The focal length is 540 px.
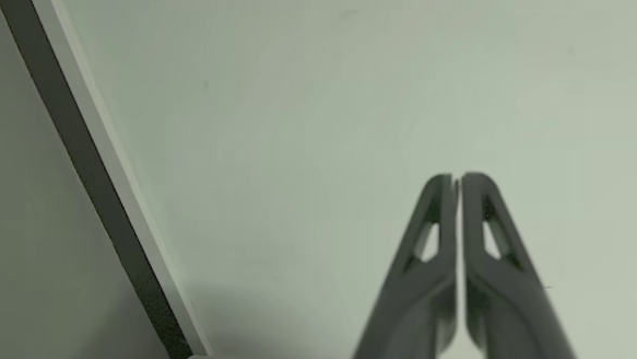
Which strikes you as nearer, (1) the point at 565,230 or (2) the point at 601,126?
(2) the point at 601,126

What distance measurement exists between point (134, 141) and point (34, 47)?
0.481 feet

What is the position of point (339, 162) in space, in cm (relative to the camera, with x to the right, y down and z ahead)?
(2.7, -2.1, 67.1)

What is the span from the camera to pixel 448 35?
54.8 centimetres

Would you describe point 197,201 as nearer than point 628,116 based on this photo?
No

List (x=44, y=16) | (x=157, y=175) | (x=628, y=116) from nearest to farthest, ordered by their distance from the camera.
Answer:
(x=628, y=116), (x=44, y=16), (x=157, y=175)

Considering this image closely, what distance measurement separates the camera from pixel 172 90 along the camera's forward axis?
66.7 centimetres

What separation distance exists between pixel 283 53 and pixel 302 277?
339mm

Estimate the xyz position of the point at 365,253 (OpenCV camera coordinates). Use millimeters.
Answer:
(66, 101, 746)

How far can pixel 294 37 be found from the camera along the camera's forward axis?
593mm

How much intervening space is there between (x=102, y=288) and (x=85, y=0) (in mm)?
384

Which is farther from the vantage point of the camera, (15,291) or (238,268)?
(238,268)

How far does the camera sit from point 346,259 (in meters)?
0.76

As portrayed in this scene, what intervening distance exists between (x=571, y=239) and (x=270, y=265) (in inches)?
16.52

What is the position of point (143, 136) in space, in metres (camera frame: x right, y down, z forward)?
(-0.208, -0.055, 0.714)

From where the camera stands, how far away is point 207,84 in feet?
2.14

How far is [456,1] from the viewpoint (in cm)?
52.6

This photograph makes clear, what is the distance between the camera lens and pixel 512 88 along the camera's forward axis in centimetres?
56.3

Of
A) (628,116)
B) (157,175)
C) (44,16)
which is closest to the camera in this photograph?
(628,116)

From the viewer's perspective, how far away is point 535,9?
50.9 cm

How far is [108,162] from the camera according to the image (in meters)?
0.73

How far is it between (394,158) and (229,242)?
27.4 cm

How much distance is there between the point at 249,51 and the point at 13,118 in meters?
0.27
